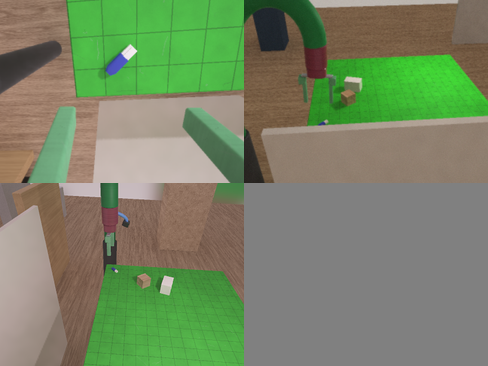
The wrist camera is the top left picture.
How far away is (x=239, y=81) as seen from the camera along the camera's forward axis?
0.855 feet

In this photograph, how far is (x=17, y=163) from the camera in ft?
3.345

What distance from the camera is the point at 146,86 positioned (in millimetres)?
252

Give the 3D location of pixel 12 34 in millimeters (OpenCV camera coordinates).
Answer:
(-575, -297, 910)

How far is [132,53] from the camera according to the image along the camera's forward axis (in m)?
0.227

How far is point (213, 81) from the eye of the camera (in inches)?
10.14

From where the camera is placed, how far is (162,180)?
21.01 inches

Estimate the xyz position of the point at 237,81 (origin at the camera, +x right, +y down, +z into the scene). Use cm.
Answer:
(14.3, -1.3, 26.0)

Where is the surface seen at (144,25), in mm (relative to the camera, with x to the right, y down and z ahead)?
(25, -78, 226)

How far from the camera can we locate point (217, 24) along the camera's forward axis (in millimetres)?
235

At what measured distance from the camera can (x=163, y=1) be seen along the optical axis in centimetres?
22.0

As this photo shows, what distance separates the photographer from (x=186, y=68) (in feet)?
0.816
